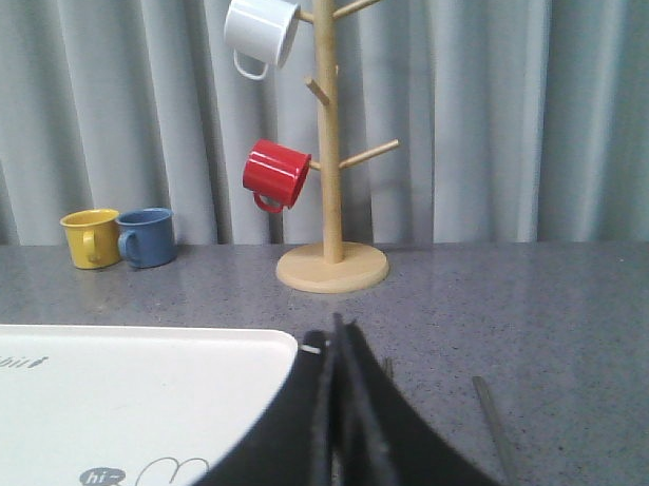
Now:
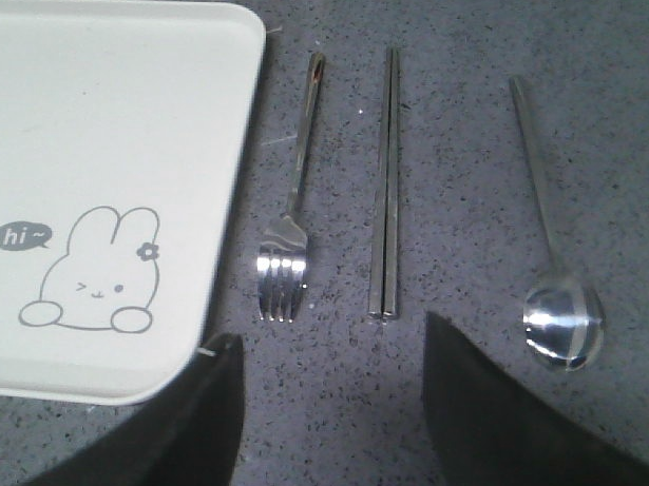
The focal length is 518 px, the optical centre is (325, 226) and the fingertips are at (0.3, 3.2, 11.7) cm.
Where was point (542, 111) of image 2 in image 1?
[499, 399]
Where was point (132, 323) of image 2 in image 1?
out of view
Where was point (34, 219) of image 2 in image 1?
[112, 466]
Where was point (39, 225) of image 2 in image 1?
[116, 470]
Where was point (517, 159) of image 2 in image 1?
[484, 429]
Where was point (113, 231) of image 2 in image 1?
[172, 474]
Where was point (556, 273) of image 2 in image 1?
out of view
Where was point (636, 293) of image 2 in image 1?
out of view
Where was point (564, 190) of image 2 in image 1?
[521, 450]
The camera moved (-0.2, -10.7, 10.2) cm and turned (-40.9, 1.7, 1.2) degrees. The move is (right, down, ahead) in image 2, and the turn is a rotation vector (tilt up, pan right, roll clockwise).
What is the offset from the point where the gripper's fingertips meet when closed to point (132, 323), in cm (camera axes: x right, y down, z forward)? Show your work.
Same point in image 1: out of view, so can't triangulate
Estimated depth ≈ 25.5 cm
Right of the camera = (x - centre x) × depth / focal length = (132 - 325) × 25.5 / 518 = -9.5 cm
Down from the camera = (y - centre y) × depth / focal length = (323 - 226) × 25.5 / 518 = 4.8 cm
Offset = (right, down, depth) - fingertips = (-9.5, 4.8, 25.5) - (0.3, 3.2, 11.7) = (-9.8, 1.6, 13.8) cm
Is that point where the fingertips would close? no
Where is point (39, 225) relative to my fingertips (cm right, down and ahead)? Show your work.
Same point in image 1: (116, 470)
Lens distortion: small
With the camera's turn undone = (116, 470) rotated by (40.9, -1.7, -1.2) degrees = (112, 85)
Shift in y = 85 - 225 = -140 px
Pixels from centre = 85 - 226 = -141 px
Depth = (focal length × move down - pixels from centre × move ahead) / shift = (518 × (-10.7) - (-141) × 10.2) / (-140) = (-5542.6 - (-1438.2)) / (-140) = -4104.4 / (-140) = 29.3 cm
Right of the camera ≈ -16.0 cm
Down from the camera ≈ -0.1 cm
Offset = (right, down, depth) - fingertips = (-16.0, -0.1, 29.3) - (0.3, 3.2, 11.7) = (-16.3, -3.3, 17.6) cm
Is that point where the fingertips would close? no
